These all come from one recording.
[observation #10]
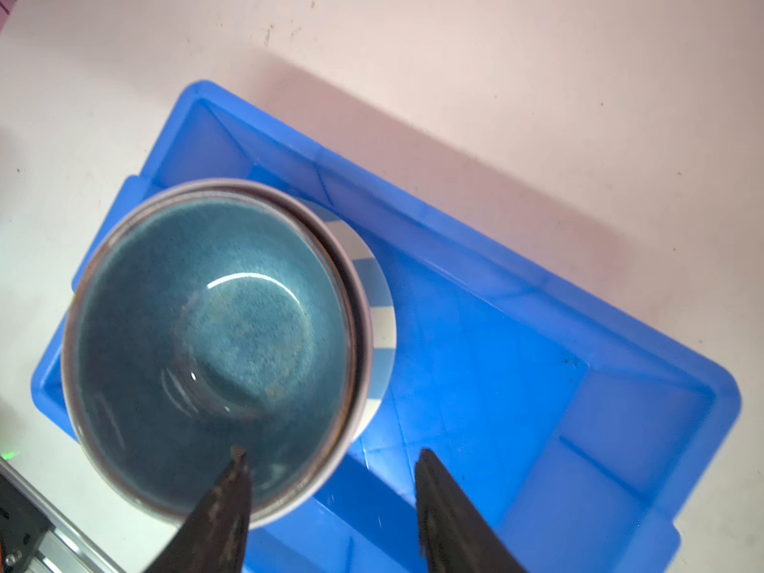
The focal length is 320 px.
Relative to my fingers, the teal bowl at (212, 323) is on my left.
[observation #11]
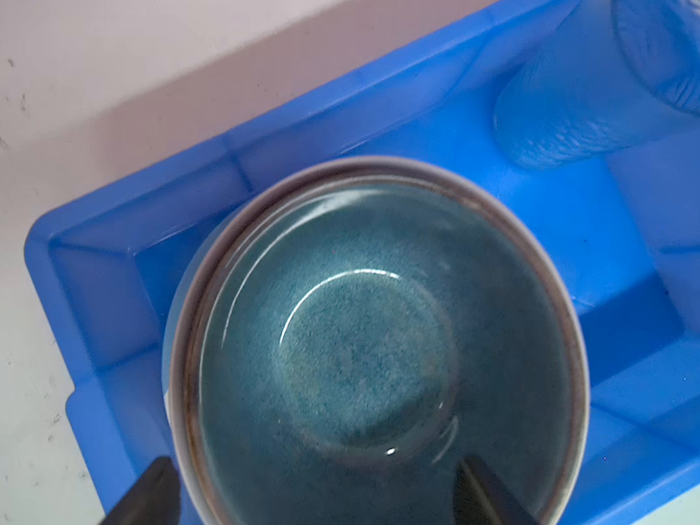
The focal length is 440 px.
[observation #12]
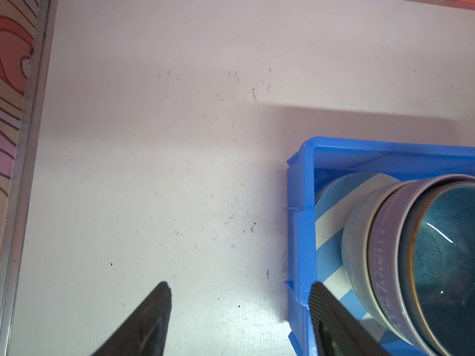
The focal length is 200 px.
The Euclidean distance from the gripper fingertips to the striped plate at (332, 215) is 211 millimeters.
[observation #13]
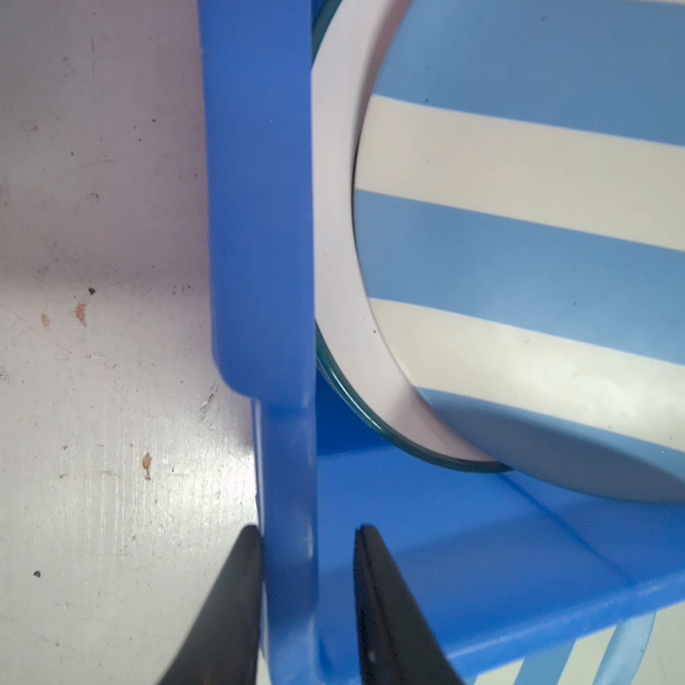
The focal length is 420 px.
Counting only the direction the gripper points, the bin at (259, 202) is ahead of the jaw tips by 12 millimeters.
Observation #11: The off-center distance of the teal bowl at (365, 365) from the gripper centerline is 25 millimeters to the right.
